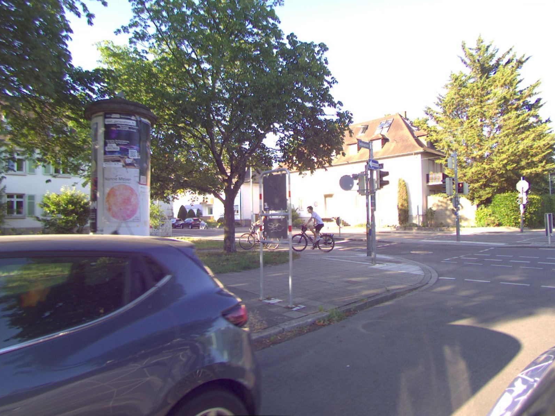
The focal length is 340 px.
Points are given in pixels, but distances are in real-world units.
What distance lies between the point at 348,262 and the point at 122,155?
6972mm

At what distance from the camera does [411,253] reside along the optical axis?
13890 millimetres

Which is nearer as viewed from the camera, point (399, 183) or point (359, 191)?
point (359, 191)

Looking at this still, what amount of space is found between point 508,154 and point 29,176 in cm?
3799

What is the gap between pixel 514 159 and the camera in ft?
101

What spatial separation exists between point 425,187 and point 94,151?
3340 cm

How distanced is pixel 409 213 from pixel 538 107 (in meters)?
13.2

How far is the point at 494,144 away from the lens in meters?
33.3

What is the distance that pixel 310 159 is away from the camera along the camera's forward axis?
13.8 m

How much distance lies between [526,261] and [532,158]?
2349 cm

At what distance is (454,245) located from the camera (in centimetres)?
1633

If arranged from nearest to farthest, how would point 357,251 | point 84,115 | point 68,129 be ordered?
point 84,115, point 68,129, point 357,251

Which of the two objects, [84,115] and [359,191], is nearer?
[84,115]

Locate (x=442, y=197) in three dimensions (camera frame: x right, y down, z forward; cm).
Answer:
(1594, -98, 3471)

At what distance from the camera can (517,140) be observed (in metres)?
32.8

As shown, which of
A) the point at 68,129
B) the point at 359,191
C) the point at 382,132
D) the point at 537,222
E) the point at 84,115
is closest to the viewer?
the point at 84,115

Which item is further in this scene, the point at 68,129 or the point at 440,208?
the point at 440,208

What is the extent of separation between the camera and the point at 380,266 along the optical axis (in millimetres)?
10141

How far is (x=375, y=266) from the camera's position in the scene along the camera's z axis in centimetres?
1020

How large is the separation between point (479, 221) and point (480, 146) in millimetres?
6505

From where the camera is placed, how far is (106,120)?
294 inches

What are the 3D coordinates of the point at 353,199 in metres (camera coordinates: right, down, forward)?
(8.77, -0.96, 40.59)

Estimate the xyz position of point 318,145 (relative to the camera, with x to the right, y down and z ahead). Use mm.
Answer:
(1525, -2287, 13203)
